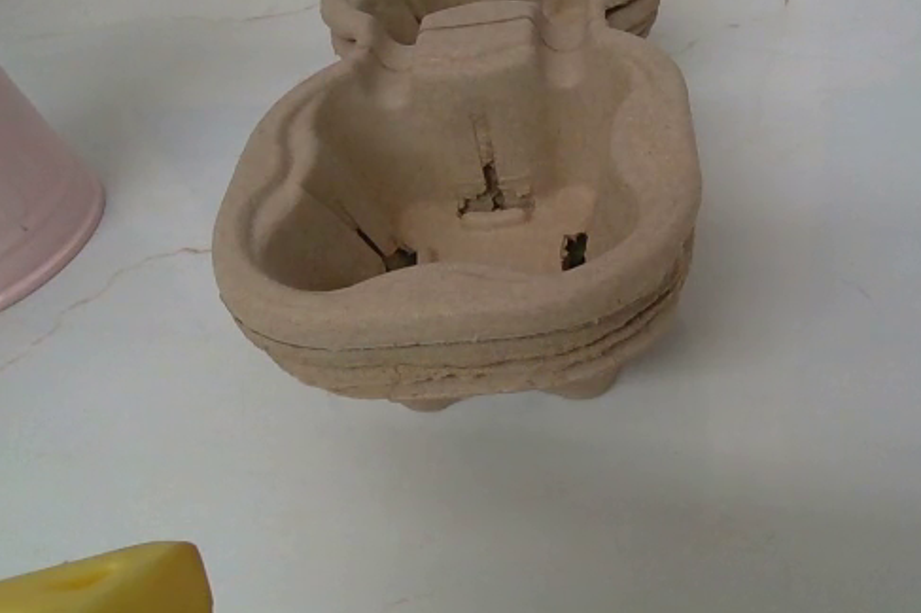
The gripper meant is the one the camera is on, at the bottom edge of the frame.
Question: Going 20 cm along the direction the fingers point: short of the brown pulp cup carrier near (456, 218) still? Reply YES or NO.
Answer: NO

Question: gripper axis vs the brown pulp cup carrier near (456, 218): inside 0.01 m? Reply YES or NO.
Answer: NO

